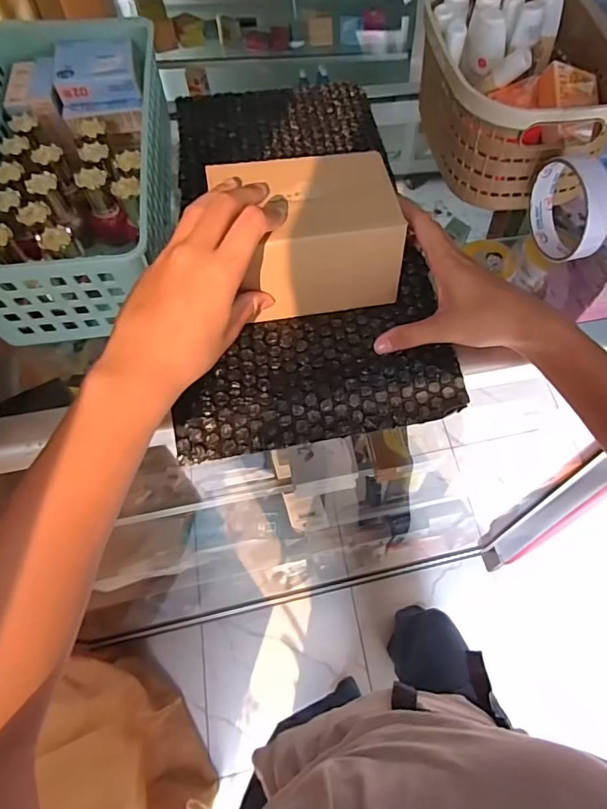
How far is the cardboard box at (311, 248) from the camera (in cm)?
36.8
